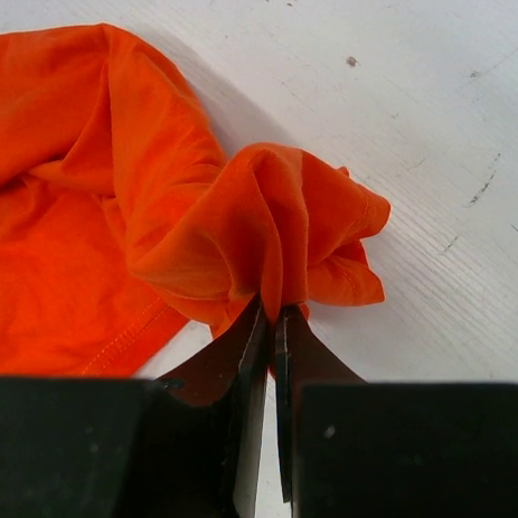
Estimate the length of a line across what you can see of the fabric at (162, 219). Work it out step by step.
Real size ≈ 18.0 cm
Edges: (162, 55), (162, 346)
Apparent size = 346 − 55 = 291 px
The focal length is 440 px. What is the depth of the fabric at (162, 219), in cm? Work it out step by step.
Distance = focal length × real size / apparent size = 440 × 18.0 / 291 = 27.2 cm
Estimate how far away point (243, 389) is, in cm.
7.2
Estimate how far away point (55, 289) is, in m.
0.282
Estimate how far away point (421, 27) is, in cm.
26.3
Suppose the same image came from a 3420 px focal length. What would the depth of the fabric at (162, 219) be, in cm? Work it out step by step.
Distance = focal length × real size / apparent size = 3420 × 18.0 / 291 = 211.5 cm
